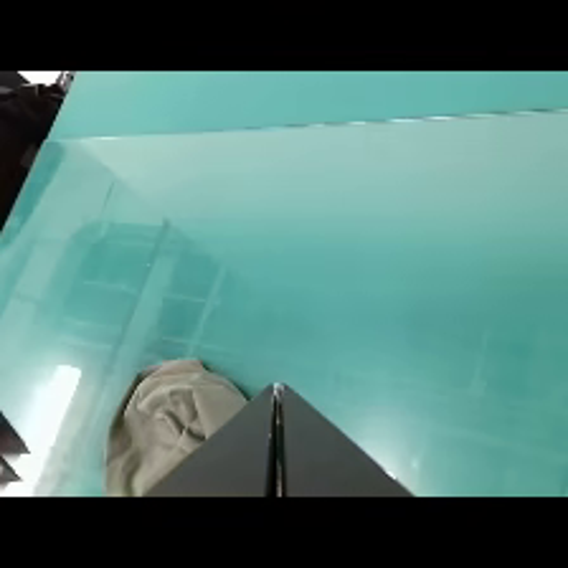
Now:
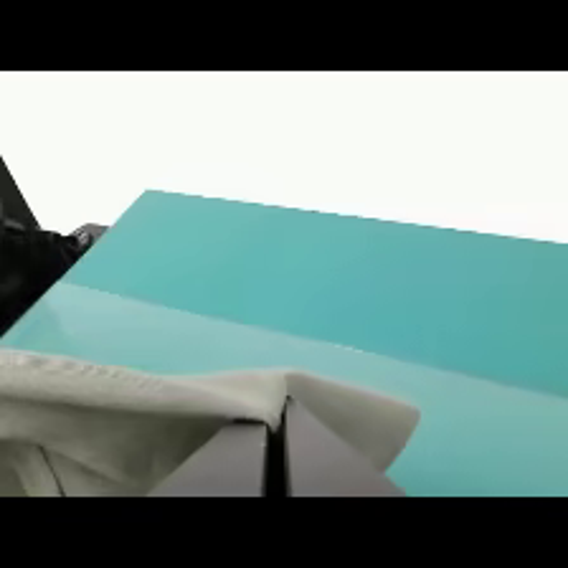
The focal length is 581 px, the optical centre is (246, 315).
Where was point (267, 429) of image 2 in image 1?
on the gripper
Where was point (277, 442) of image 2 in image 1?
on the gripper
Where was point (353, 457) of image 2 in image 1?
on the gripper
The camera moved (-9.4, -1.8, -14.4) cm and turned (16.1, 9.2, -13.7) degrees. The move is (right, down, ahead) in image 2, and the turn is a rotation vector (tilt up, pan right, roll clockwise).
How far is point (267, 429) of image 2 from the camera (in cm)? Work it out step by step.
Same point in image 1: it moves with the camera, so can't triangulate
Estimated depth ≈ 13.8 cm
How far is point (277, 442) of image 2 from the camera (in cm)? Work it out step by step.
Same point in image 1: it moves with the camera, so can't triangulate
Estimated depth ≈ 14.5 cm
